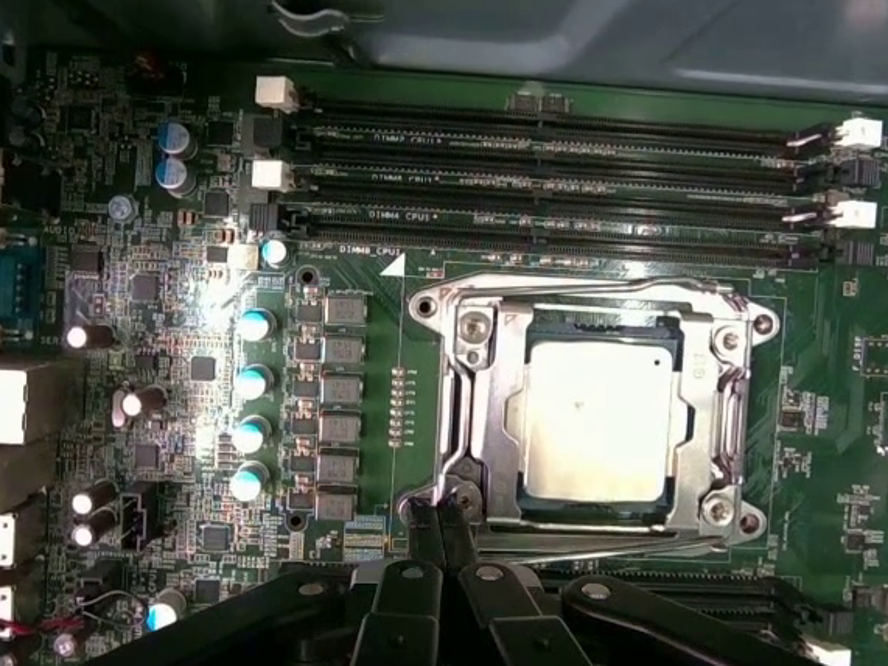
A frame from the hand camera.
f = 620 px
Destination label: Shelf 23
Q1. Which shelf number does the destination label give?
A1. Shelf 23

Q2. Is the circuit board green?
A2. Yes, it's green.

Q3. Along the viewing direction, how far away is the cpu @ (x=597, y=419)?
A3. About 165 mm.

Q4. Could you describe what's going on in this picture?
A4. A green computer motherboard is seen from above, with a square metal-topped processor held in a silver socket frame. Long dark memory slots run across the top, and many small electronic parts crowd the left side. A black gripper reaches in from the bottom edge, with its tips near the lower left corner of the socket.

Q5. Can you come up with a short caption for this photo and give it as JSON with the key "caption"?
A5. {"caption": "A black gripper reaching toward the processor socket on a green motherboard"}

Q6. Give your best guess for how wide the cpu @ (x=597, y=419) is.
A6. About 41 mm.

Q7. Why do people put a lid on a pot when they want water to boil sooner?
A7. The lid traps heat and steam, so the water warms up faster.

